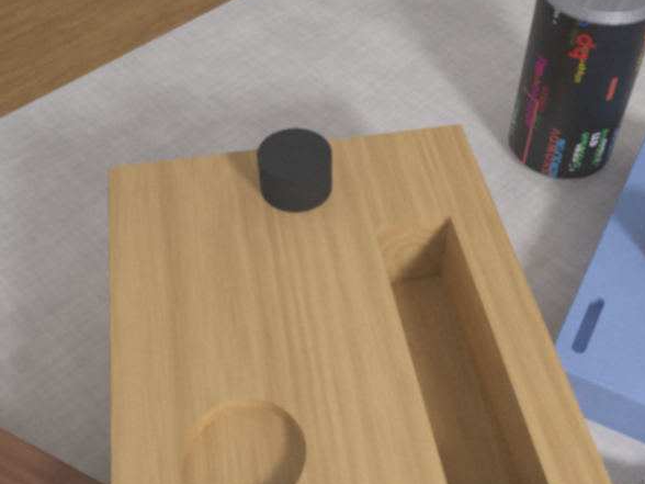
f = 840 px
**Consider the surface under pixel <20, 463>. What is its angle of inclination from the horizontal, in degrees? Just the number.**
0

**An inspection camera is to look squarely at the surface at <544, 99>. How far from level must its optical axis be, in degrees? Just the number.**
0

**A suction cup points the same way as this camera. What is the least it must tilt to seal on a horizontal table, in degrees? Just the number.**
41

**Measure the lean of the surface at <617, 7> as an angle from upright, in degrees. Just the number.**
89

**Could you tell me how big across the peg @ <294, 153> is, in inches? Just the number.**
1.4

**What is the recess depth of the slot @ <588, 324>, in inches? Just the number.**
0.3

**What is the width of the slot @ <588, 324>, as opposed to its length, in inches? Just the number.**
0.3

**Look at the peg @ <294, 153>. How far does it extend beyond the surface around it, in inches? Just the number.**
0.9

